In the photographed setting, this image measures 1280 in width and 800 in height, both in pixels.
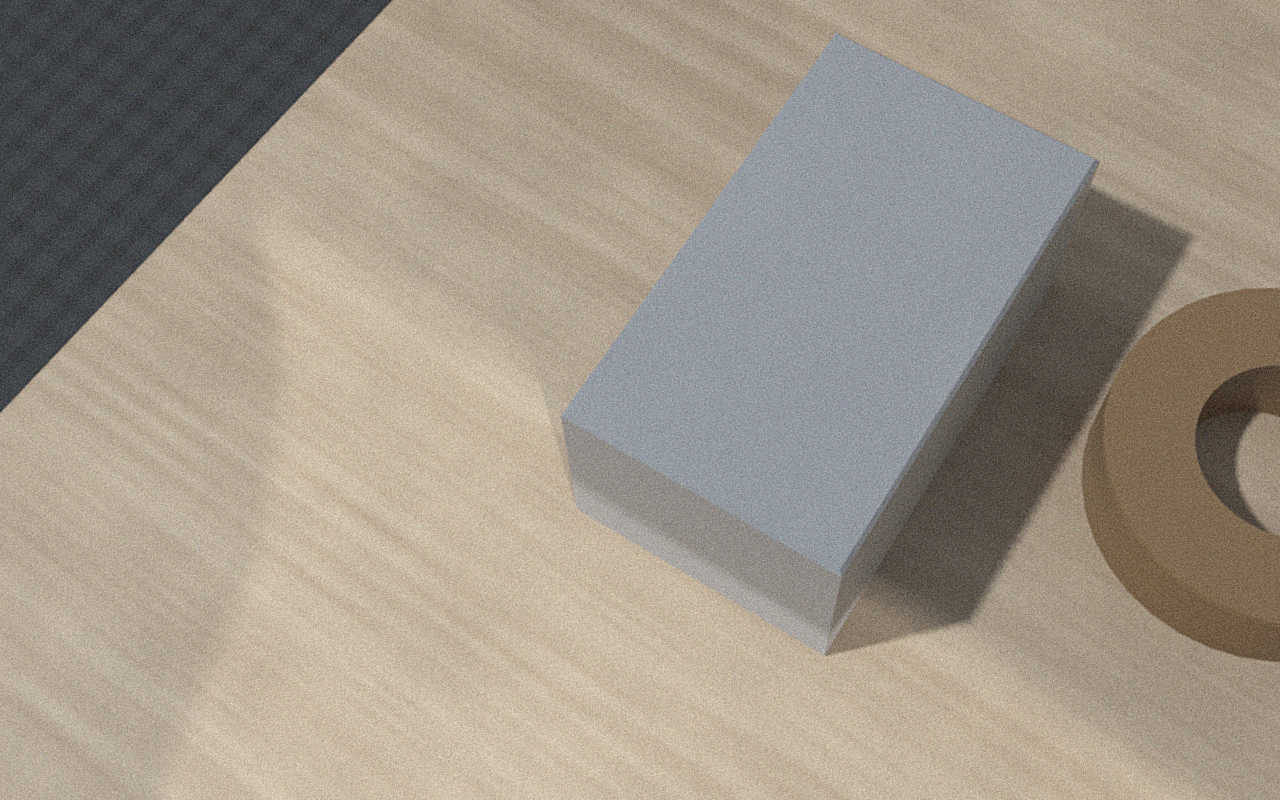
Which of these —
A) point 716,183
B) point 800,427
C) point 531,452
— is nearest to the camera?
point 800,427

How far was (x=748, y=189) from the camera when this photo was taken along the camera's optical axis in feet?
0.95

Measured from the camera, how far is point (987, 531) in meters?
0.31

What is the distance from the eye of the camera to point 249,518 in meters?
0.31

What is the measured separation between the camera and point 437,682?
299mm

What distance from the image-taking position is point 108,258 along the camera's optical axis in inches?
49.49

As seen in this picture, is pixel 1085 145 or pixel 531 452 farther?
pixel 1085 145

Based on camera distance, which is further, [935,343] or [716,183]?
[716,183]

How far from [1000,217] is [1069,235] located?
1.15 inches

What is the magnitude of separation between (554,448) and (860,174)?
7.5cm

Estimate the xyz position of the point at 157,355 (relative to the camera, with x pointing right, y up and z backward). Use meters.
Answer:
(-0.091, 0.008, -0.328)

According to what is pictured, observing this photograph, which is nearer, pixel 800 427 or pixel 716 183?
pixel 800 427

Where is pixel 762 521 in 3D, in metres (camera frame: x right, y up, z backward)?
(0.019, -0.019, -0.265)

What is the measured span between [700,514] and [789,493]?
0.63 inches

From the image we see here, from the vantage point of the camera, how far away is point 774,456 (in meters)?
0.27

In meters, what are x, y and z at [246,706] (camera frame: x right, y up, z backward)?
(-0.068, -0.053, -0.298)

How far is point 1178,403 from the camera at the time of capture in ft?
0.97

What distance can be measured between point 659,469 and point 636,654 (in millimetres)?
45

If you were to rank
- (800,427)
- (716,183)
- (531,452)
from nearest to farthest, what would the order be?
(800,427)
(531,452)
(716,183)

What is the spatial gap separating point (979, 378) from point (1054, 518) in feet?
0.10

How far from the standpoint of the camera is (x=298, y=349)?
12.89 inches

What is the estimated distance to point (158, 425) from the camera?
1.054 ft
